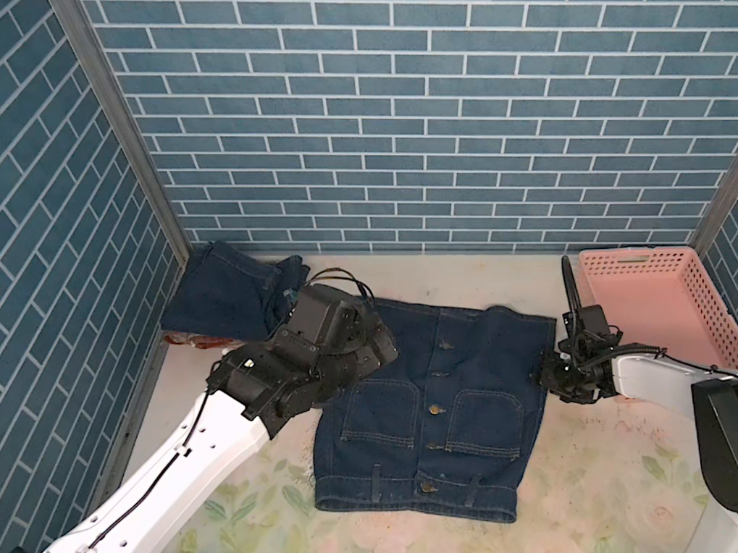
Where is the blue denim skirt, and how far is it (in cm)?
(224, 292), 106.0 cm
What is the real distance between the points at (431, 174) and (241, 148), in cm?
38.5
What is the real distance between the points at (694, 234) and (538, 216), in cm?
37.9
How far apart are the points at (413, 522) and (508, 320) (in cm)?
44.2
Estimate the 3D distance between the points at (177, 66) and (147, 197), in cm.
29.8
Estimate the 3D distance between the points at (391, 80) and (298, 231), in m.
0.434
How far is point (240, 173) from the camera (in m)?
1.110
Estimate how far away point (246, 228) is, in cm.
122.7
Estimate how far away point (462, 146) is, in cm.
106.0
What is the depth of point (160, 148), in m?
1.062
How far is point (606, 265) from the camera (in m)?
1.169
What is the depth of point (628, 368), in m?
0.698
